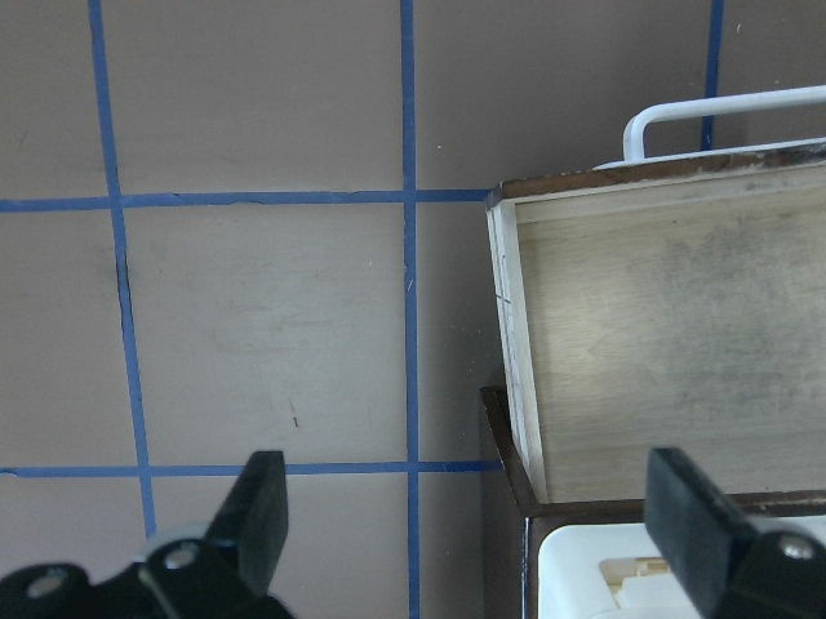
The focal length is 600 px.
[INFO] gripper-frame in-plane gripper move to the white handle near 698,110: 5.6 inches to the right, 4.4 inches up
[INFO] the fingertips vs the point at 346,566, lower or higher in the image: higher
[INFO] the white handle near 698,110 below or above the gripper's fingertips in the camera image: above
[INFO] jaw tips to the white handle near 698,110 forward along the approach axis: 8.5 inches
